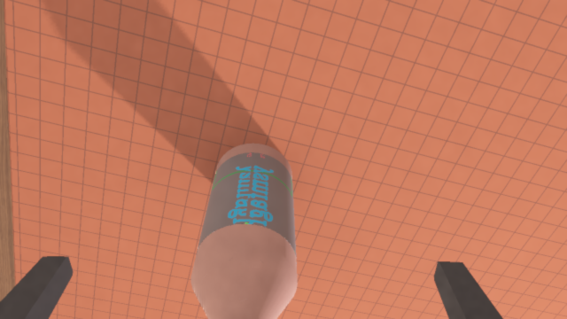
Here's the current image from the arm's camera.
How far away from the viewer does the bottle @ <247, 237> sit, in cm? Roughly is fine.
~25 cm.
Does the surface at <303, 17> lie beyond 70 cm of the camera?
Nope.
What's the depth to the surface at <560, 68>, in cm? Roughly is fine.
~31 cm.
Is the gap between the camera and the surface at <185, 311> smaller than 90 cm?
Yep.
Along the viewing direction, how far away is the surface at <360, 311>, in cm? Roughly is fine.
~45 cm.
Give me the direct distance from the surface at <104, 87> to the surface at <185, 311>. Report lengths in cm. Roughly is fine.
~25 cm.
